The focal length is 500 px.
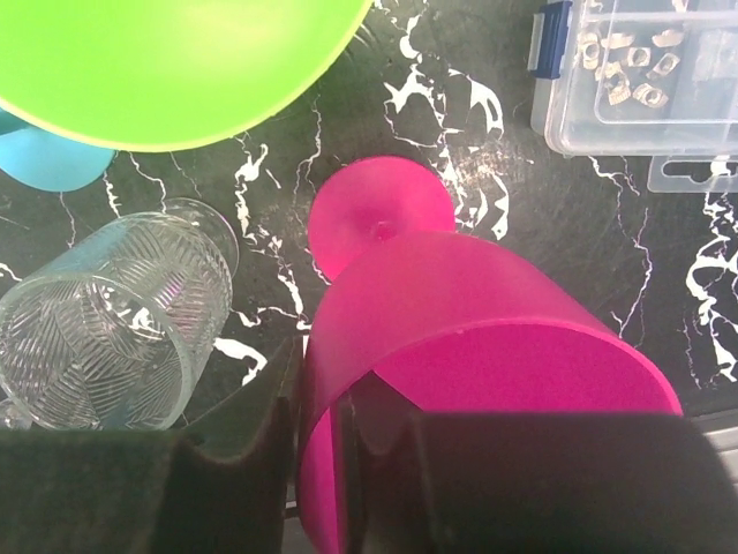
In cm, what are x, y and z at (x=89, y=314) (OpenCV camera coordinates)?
(-11.8, 1.6, 19.9)

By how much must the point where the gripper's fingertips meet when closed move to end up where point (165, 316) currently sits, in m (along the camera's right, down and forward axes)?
(-0.042, -0.007, 0.003)

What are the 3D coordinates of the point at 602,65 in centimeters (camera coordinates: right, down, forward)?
(9.2, -8.4, 20.7)

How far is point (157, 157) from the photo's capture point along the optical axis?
0.786 feet

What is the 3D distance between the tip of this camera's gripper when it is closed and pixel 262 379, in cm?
4.2

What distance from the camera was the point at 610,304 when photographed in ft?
0.93

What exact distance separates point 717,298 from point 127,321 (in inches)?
12.14

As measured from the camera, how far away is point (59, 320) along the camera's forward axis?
6.92 inches

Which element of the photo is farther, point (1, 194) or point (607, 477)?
point (1, 194)

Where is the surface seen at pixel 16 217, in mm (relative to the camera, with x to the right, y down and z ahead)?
(-187, -32, 247)

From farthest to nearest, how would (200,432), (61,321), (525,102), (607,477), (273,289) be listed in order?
(273,289), (525,102), (61,321), (200,432), (607,477)

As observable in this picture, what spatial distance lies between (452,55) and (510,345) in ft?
0.46

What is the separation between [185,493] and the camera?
44 millimetres

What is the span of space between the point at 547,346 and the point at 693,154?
12.6 cm

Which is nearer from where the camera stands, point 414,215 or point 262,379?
point 262,379

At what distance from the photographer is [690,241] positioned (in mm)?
272

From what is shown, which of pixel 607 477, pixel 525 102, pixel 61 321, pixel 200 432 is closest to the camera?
pixel 607 477

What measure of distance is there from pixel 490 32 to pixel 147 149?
19.4 cm

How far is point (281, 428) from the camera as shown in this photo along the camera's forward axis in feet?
0.30

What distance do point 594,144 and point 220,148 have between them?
16.6 cm

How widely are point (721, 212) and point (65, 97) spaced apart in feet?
0.97

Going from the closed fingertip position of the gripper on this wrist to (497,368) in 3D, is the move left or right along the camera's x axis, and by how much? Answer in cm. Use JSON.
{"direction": "right", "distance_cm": 6.1}

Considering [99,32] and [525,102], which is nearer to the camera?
[99,32]

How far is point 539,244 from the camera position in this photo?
0.27 m

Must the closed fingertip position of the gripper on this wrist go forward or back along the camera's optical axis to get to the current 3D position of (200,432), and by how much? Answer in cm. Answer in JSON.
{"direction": "back", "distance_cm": 7.3}

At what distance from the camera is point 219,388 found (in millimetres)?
296

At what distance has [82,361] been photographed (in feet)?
0.62
